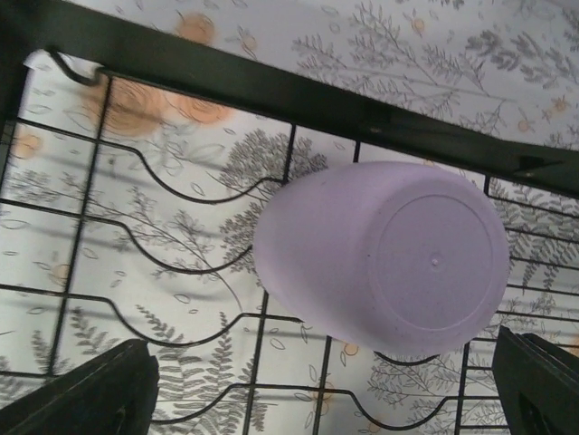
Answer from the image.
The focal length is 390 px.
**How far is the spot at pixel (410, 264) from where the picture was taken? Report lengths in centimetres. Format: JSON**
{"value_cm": 10.3}

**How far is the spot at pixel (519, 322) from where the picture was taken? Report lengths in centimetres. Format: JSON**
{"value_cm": 26.5}

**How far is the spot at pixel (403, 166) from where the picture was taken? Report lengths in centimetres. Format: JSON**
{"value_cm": 11.2}

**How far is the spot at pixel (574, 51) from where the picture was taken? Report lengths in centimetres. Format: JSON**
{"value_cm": 28.7}

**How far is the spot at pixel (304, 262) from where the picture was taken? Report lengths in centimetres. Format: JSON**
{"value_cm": 13.0}

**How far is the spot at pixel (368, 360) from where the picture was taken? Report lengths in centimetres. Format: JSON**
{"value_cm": 23.8}

